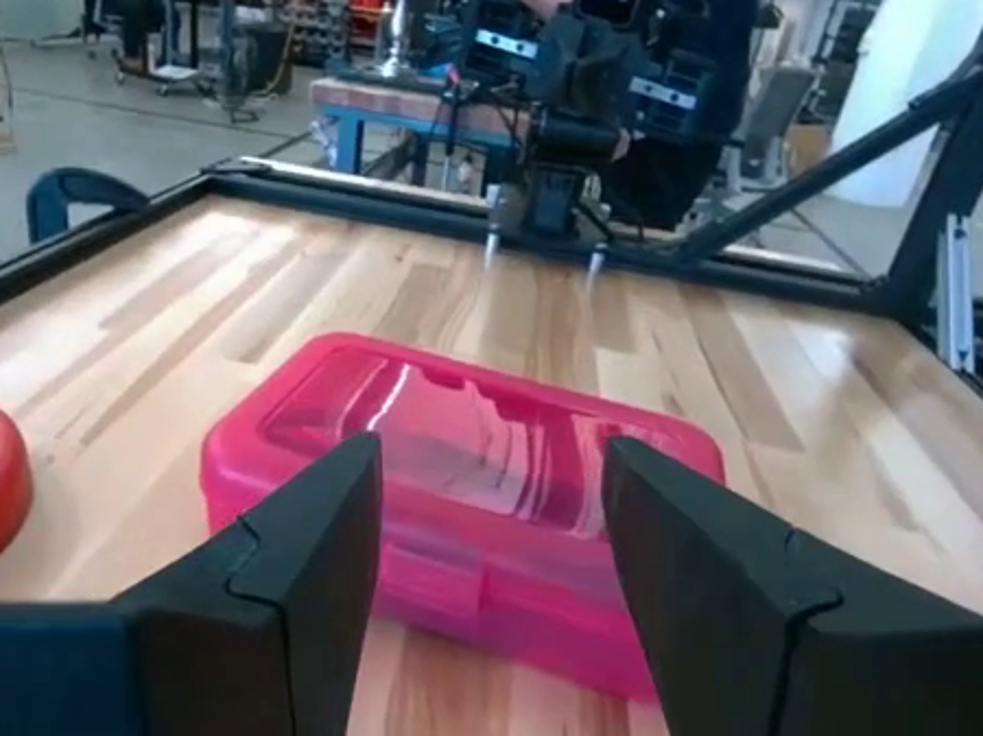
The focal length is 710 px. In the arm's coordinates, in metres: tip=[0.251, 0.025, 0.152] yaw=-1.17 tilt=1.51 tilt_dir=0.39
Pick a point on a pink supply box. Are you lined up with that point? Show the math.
Pink supply box: at (501, 579)
Spot straight below the gripper: below the picture
Error right in the picture ≈ 0.026 m
Error up in the picture ≈ 0.106 m
Picture right, in the arm's axes = (cos(yaw), sin(yaw)) = (cos(-1.17), sin(-1.17)) = (0.390, -0.921)
Picture up, in the arm's axes = (-sin(yaw), cos(yaw)) = (0.921, 0.390)
Move = error right * picture right + error up * picture up = 0.026 * (0.390, -0.921) + 0.106 * (0.921, 0.390) = (0.108, 0.017) m
Goal = tip + move = (0.251, 0.025) + (0.108, 0.017) = (0.359, 0.042) m
Length of the move = sqrt(0.108^2 + 0.017^2) = 0.109 m
Lined up (within 0.02 m)? 0.109 >= 0.02, so no
